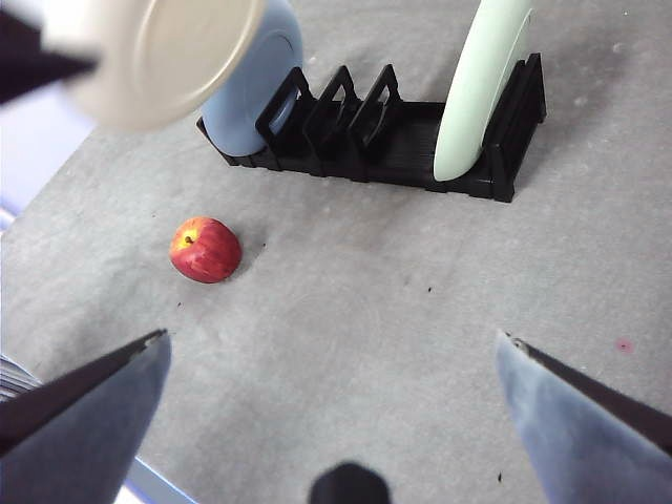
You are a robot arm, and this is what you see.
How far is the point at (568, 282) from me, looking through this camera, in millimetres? 390 millimetres
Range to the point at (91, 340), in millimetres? 581 millimetres
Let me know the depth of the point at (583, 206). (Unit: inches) 16.6 inches
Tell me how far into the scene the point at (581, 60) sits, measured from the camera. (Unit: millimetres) 516 millimetres
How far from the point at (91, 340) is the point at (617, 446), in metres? 0.615 metres
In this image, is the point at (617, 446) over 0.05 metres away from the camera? yep
